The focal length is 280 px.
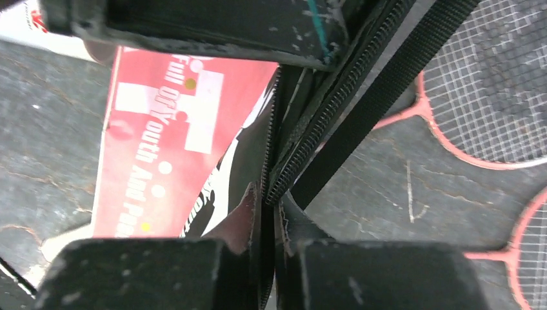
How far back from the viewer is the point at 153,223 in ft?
0.896

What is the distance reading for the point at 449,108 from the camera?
11.39 inches

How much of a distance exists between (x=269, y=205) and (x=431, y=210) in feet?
0.877

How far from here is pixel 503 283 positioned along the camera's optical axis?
309mm

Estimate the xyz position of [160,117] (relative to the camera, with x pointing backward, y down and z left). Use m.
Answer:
(-0.273, -0.037, 0.109)

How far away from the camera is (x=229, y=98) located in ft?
0.933

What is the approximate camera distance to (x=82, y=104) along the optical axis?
30.4cm

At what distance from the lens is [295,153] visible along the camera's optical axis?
10.8 cm

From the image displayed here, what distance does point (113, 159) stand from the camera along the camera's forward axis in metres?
0.272

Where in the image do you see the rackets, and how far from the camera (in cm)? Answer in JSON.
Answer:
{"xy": [491, 84], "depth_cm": 28.6}

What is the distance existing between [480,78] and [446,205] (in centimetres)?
13.8

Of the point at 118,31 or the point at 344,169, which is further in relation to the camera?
the point at 344,169

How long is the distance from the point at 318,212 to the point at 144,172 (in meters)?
0.186

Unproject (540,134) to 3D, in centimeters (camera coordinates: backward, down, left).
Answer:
(-29.0, -2.2, -28.2)

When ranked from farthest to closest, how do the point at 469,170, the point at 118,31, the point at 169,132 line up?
1. the point at 469,170
2. the point at 169,132
3. the point at 118,31

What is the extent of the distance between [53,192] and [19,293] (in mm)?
130

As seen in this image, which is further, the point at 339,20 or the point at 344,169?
the point at 344,169

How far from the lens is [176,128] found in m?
0.275
